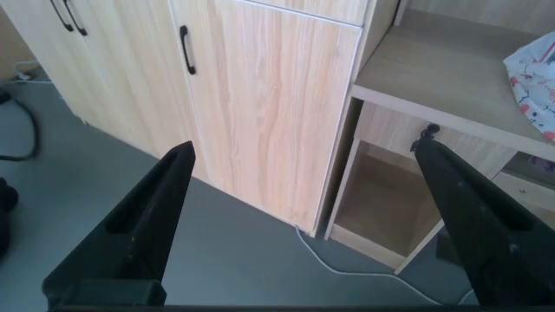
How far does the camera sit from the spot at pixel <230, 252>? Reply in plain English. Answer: Around 1.090 m.
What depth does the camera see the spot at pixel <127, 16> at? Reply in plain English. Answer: Roughly 0.772 m from the viewpoint.
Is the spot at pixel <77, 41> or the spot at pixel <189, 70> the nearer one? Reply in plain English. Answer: The spot at pixel <189, 70> is nearer the lens.
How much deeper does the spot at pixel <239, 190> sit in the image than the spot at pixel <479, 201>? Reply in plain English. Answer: Roughly 1.023 m farther from the camera.
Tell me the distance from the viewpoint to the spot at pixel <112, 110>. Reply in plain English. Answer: Somewhere near 1.231 m.
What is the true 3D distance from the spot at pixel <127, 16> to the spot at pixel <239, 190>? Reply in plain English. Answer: Looks like 0.666 m.
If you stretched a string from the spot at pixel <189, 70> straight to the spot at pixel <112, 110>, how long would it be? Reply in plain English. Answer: Approximately 0.674 m.
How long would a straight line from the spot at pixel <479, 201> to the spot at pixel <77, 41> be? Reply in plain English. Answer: Roughly 1.265 m in a straight line.
